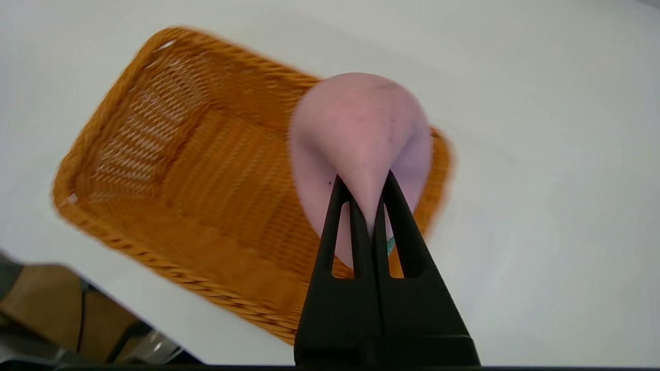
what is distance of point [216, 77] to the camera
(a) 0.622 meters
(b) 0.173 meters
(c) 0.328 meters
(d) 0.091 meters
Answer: (c)
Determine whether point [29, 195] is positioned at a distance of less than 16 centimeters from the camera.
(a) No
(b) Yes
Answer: (a)
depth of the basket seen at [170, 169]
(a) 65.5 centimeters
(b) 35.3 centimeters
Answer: (b)
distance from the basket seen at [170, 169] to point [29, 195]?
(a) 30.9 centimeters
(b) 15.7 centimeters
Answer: (b)
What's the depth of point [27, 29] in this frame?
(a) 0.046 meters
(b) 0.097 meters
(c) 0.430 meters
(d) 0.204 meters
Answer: (c)
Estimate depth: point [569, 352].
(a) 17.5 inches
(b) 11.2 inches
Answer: (b)
